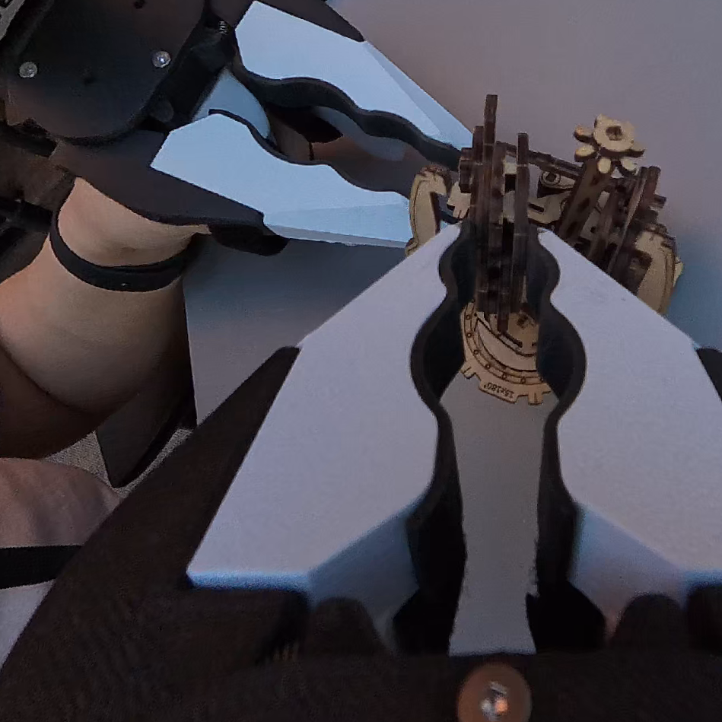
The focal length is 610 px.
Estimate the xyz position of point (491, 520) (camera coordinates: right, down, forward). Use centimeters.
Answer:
(4.5, 5.2, 20.8)

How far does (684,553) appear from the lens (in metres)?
0.063

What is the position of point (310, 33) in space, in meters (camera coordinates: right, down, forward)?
(-0.016, -0.109, 0.199)

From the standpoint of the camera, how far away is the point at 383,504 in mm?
75

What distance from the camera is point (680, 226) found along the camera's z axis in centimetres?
17.6

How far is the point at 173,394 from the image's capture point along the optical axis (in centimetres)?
55.4

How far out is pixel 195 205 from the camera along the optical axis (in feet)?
0.661

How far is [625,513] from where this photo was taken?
6.7cm

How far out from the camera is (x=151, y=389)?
1.890 ft

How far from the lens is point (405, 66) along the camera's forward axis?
0.282m

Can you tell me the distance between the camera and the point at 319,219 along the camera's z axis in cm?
19.3

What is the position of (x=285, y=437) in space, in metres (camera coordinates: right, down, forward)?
(-0.009, 0.009, 0.086)
